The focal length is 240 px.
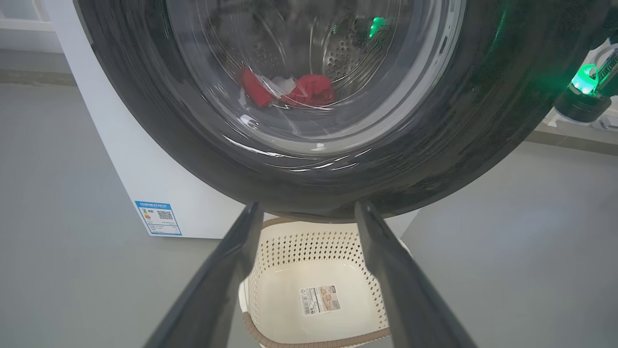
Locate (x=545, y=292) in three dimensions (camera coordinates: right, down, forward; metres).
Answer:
(0.661, 0.298, 0.622)

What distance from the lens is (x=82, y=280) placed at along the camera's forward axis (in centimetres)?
42.0

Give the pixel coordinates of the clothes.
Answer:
(309, 91)

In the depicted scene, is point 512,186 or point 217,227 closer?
point 217,227

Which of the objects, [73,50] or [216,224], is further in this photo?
[216,224]

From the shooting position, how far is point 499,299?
576 mm

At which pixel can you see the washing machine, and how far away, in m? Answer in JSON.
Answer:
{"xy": [145, 160], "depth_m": 0.368}

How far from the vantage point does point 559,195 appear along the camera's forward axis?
1021 millimetres

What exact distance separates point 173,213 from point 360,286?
1.378ft

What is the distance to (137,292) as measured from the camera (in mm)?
426

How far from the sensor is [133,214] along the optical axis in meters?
0.540

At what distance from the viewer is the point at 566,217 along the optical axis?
90.8 centimetres

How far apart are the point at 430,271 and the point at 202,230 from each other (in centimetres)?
56.0

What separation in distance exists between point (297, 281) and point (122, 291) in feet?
1.087

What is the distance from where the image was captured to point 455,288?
22.73 inches

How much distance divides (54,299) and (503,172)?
1.543 m

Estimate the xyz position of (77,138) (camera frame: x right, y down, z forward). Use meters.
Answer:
(-0.691, -0.141, 0.672)

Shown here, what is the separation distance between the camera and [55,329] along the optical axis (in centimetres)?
35.6

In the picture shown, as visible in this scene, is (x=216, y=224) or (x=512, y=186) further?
(x=512, y=186)
